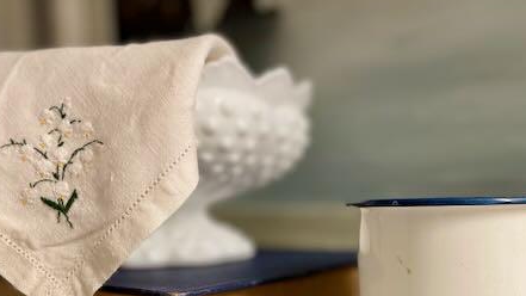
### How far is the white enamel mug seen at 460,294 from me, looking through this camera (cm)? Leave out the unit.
30.2

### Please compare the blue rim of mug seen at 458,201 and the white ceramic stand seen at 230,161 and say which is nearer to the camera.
blue rim of mug

